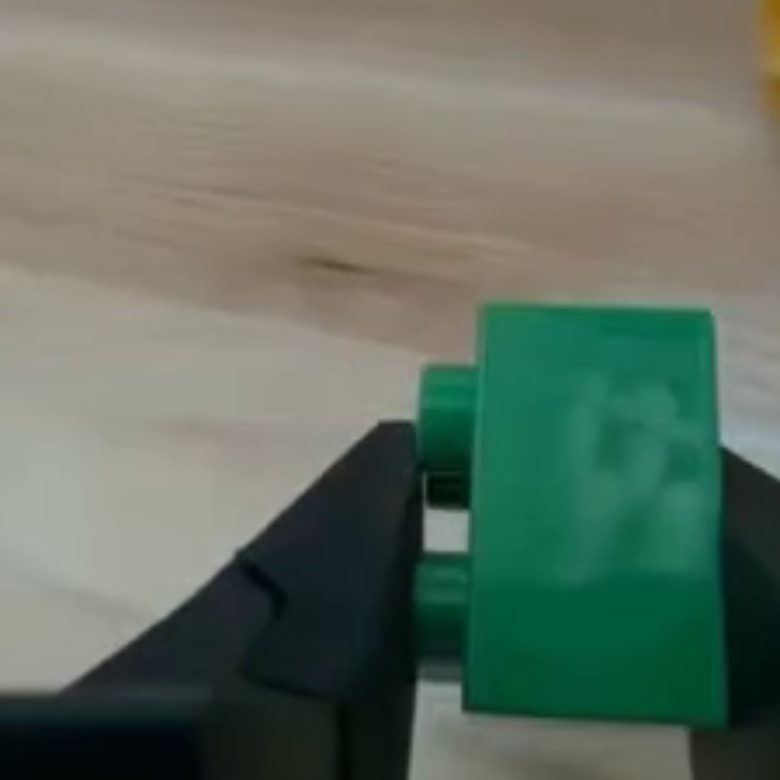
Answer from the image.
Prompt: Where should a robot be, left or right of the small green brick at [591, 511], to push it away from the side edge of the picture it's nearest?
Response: right

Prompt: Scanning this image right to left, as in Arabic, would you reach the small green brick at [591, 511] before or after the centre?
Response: before

